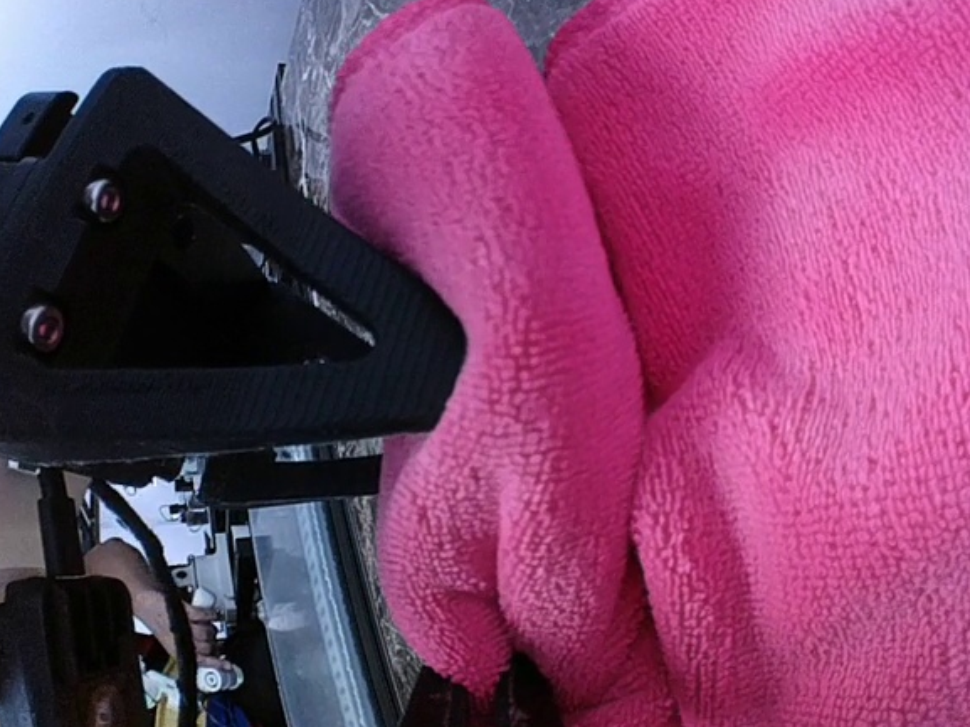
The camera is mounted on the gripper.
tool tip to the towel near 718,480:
54 mm
